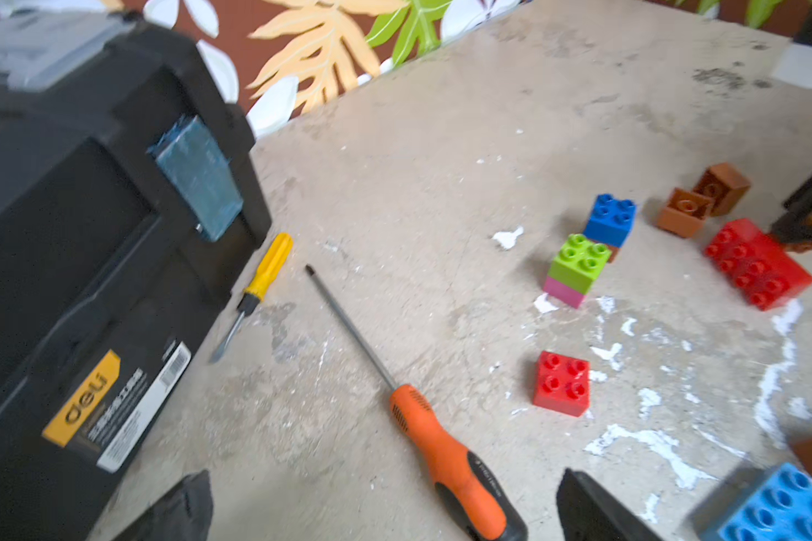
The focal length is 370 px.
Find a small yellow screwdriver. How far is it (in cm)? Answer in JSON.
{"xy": [277, 253], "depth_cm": 34.4}
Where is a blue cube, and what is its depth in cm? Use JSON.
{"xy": [784, 526], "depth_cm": 19.4}
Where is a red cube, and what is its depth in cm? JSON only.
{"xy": [563, 375], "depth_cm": 25.2}
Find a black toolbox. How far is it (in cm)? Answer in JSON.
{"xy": [49, 283], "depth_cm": 18.6}
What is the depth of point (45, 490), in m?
0.199
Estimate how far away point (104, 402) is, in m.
0.225
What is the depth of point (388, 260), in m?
0.346
